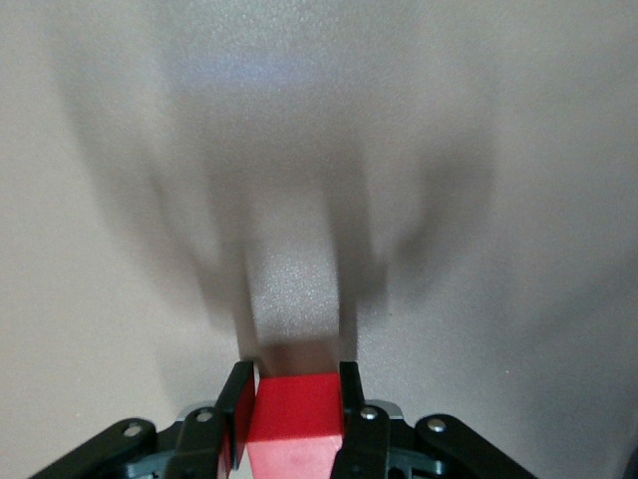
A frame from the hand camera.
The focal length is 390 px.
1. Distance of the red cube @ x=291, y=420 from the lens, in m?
Along the camera's viewing axis, the red cube @ x=291, y=420 is 0.141 metres out.
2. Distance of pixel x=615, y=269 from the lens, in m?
Along the camera's viewing axis, pixel x=615, y=269 is 0.153 metres out.
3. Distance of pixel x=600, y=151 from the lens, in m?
Along the camera's viewing axis, pixel x=600, y=151 is 0.135 metres out.
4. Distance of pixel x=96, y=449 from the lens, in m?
Along the camera's viewing axis, pixel x=96, y=449 is 0.100 metres out.
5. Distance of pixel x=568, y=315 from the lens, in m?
Along the camera's viewing axis, pixel x=568, y=315 is 0.160 metres out.
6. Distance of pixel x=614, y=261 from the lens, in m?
Along the camera's viewing axis, pixel x=614, y=261 is 0.151 metres out.
